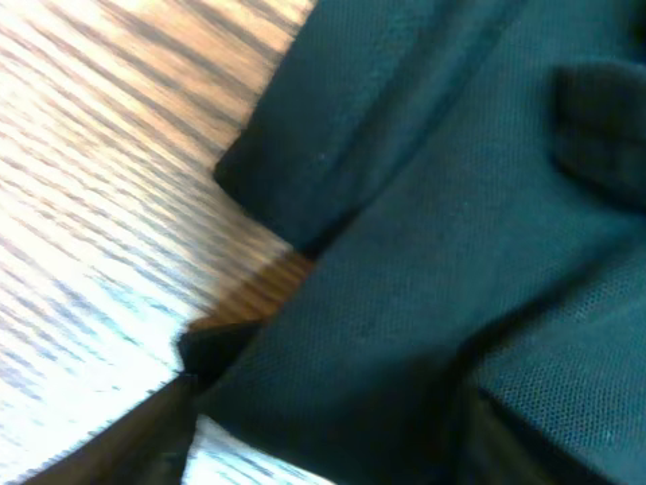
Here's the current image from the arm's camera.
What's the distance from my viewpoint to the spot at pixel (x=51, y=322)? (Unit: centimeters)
About 9.6 cm from the camera.
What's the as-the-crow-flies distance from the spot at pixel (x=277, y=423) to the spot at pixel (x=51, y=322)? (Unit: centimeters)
Estimated: 5.5 cm.
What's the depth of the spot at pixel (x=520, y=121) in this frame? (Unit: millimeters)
Approximately 86 mm.
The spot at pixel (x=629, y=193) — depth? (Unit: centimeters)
Looks like 8.4 cm.
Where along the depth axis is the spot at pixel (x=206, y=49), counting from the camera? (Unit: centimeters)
Roughly 8.7 cm.
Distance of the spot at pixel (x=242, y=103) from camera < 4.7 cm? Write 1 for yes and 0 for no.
0
